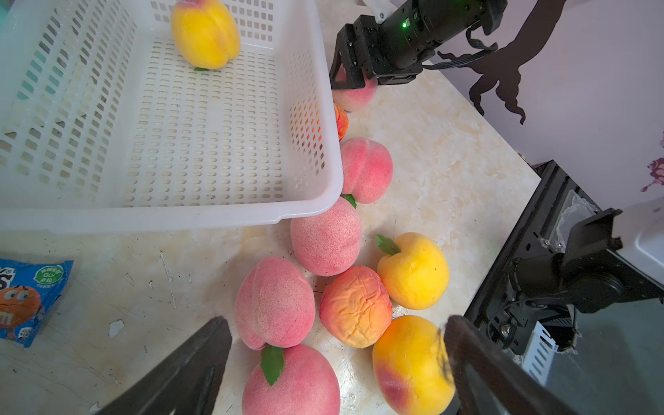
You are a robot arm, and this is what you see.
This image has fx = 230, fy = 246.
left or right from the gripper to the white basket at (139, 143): left
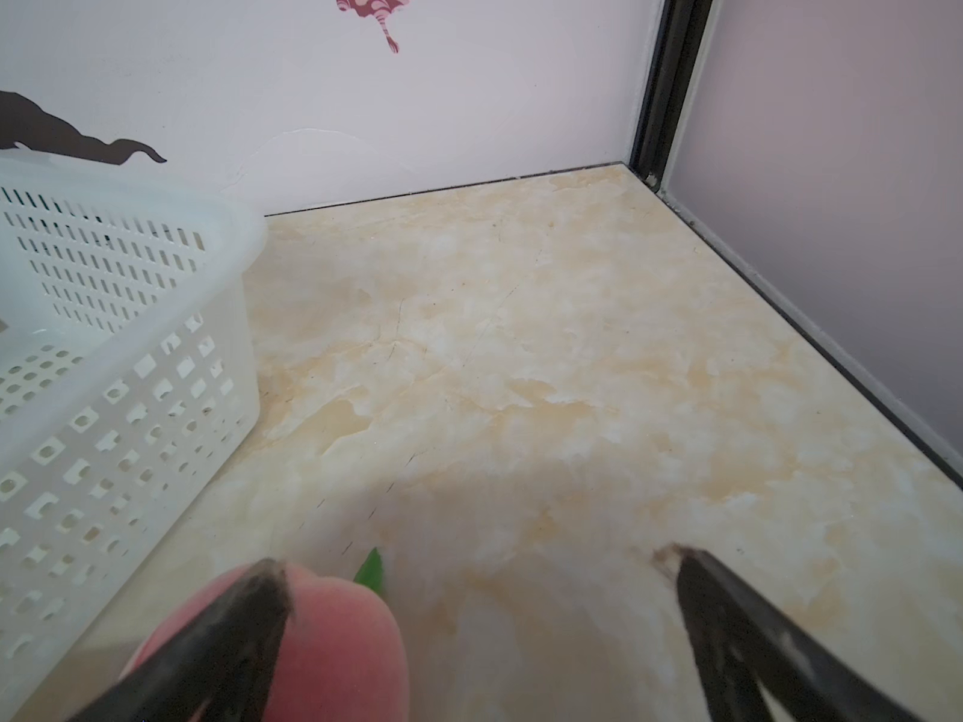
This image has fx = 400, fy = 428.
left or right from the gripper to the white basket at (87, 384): left
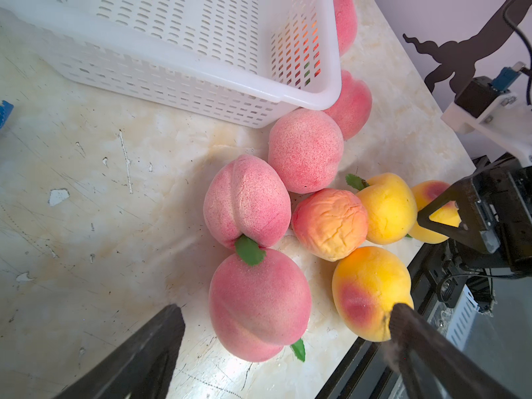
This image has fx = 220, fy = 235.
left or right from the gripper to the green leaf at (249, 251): left
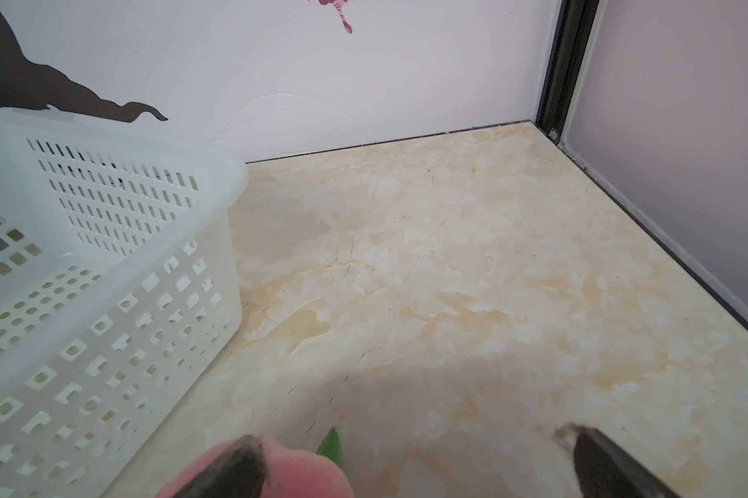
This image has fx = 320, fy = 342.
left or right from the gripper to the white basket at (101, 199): left
